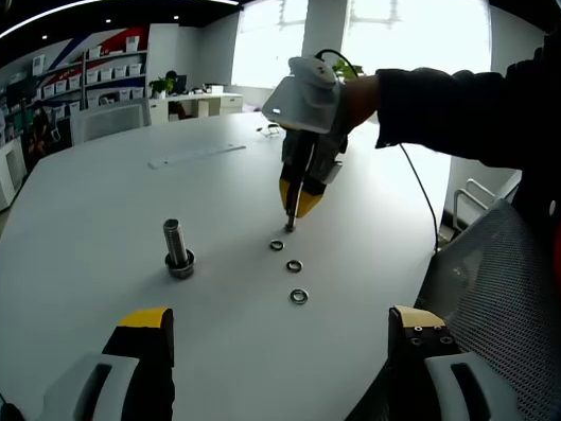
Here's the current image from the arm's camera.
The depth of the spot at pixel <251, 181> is 0.466 meters.
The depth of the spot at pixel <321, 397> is 0.137 meters.
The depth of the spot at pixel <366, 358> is 0.170 meters.
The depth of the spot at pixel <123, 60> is 2.838 meters.
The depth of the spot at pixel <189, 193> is 0.395 meters.
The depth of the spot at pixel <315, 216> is 0.375 meters.
